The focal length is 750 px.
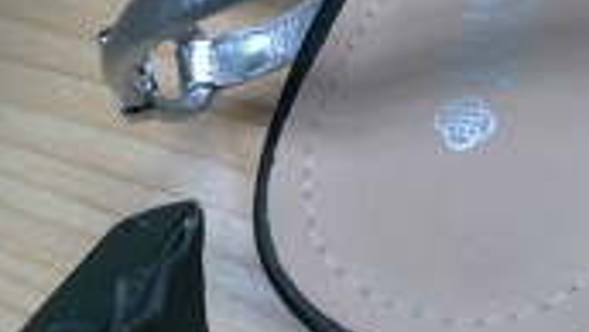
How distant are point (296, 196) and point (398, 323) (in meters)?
0.021

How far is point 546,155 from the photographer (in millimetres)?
85

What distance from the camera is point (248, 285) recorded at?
0.470ft

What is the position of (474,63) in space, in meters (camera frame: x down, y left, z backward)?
(-0.013, -0.023, -0.094)

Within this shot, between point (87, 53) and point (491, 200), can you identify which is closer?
point (491, 200)

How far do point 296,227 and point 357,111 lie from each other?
0.69 inches

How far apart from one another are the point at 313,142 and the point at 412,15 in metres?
0.022

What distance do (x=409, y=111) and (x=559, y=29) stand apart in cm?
2.2

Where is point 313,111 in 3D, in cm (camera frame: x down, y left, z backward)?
(-0.7, -0.3, -9.7)

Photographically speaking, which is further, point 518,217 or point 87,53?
point 87,53

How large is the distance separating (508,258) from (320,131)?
0.029 metres

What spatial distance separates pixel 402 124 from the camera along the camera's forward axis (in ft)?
0.303

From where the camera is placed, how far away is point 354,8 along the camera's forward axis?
0.103 m

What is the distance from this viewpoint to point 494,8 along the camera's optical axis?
96 millimetres

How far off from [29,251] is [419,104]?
101 mm

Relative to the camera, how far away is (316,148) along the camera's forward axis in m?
0.094

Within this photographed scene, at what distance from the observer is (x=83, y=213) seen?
161 mm

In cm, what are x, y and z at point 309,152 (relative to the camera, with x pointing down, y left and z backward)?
(-0.2, -0.2, -9.4)

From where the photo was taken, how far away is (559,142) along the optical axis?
0.086 m

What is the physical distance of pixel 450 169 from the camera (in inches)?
3.45
